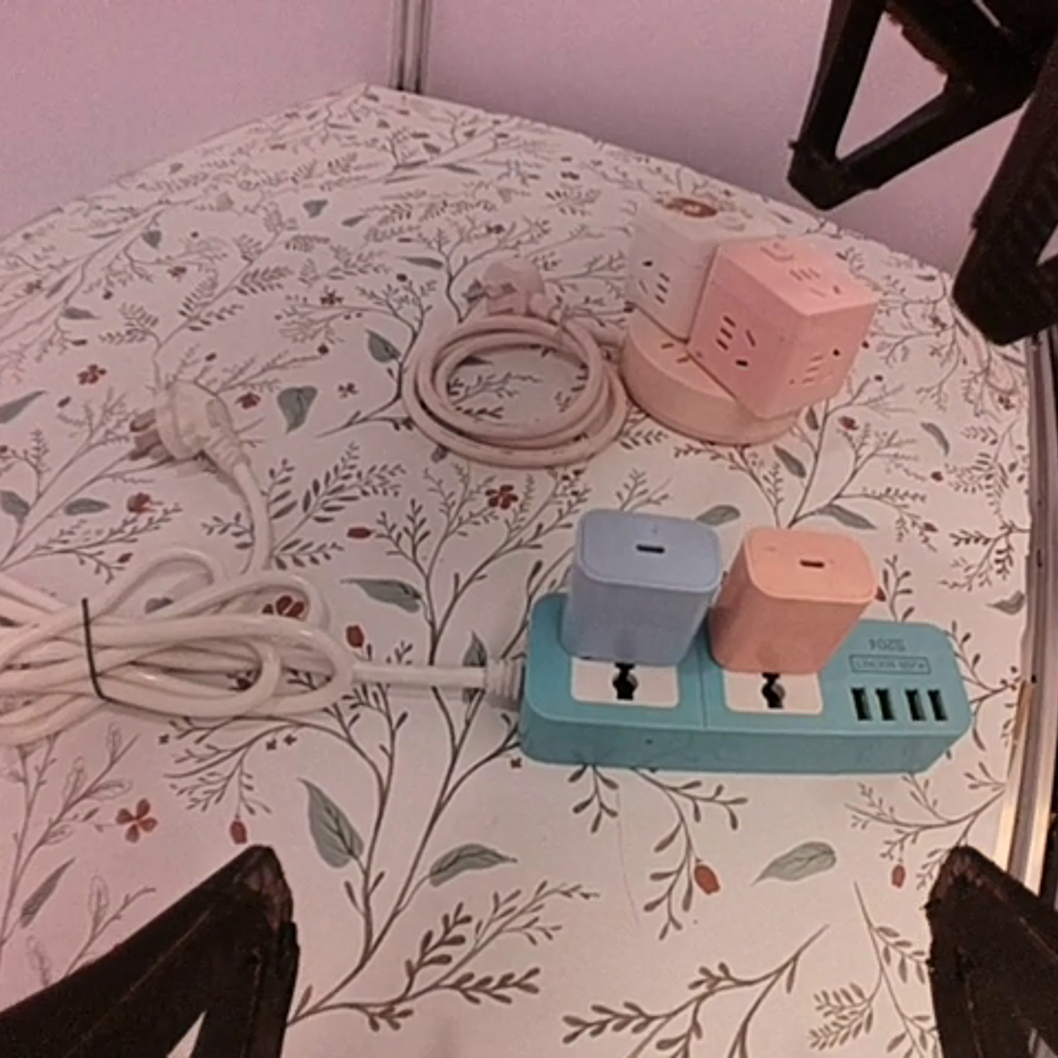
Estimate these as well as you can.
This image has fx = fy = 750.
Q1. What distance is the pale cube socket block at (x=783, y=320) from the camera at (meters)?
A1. 0.303 m

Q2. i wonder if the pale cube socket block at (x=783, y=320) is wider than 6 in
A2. no

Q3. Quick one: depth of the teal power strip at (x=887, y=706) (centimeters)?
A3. 24.2 cm

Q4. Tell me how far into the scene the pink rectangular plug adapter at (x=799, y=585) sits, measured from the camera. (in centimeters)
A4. 21.5 cm

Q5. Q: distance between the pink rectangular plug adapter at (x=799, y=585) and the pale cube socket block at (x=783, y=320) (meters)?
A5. 0.136 m

